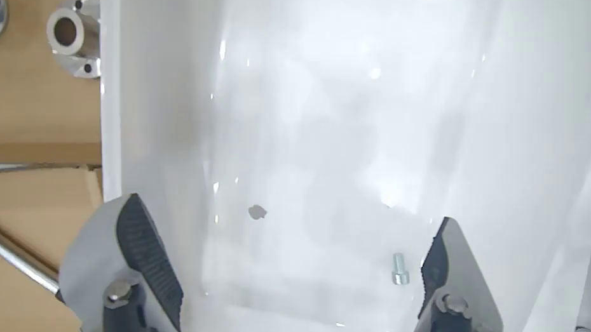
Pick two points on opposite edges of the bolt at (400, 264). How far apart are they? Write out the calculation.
True size ≈ 2.6 cm
Edges: (400, 252), (400, 285)
Size in the image = 285 − 252 = 33 px
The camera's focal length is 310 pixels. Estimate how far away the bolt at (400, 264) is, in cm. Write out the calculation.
Distance = focal length × true size ÷ size in the image = 310 × 2.6 ÷ 33 = 24.4 cm
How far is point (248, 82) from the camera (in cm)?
20.6
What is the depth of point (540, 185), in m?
0.192
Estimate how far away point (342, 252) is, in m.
0.230
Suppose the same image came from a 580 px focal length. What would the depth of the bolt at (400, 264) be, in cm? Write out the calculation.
Distance = focal length × true size ÷ size in the image = 580 × 2.6 ÷ 33 = 45.7 cm
